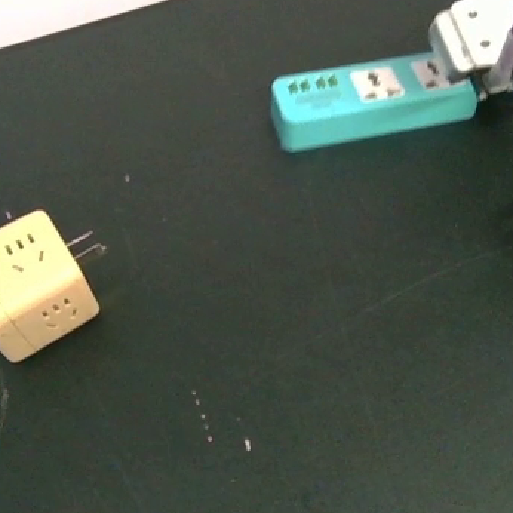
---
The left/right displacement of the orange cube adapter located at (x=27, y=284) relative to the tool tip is 13.0 centimetres to the left.
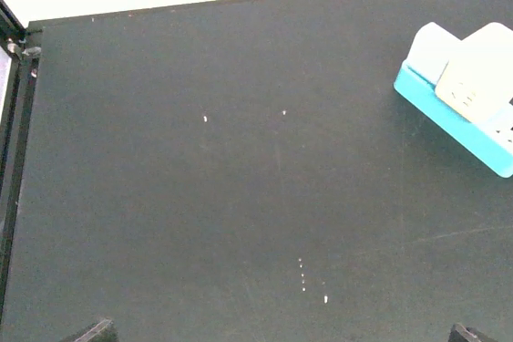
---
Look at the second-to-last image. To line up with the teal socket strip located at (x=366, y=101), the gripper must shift right.
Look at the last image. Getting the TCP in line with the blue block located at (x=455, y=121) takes 17.0 centimetres to the right and 0.0 centimetres up.
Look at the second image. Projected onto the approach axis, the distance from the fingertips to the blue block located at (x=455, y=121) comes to 29.6 centimetres.
